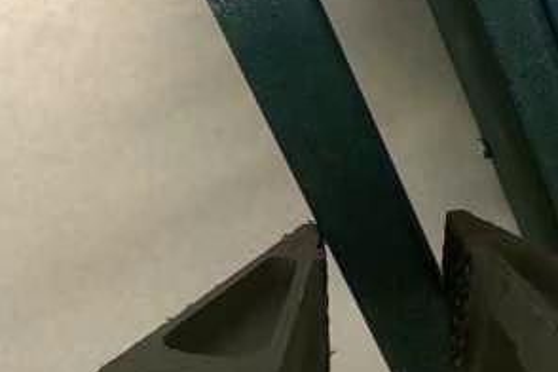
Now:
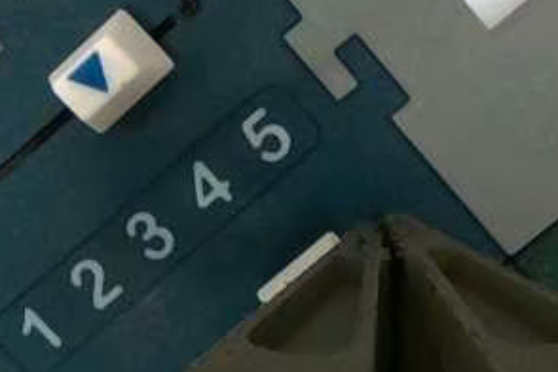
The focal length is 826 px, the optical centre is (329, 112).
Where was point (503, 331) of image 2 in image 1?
on the gripper
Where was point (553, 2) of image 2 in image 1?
out of view
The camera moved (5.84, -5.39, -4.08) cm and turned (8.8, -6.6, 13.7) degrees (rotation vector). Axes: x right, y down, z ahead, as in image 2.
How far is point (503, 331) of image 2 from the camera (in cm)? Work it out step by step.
Match in image 1: it moves with the camera, so can't triangulate
Estimated depth ~ 9.3 cm
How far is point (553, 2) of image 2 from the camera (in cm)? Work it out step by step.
Match in image 1: out of view, so can't triangulate
Estimated depth ~ 15.7 cm
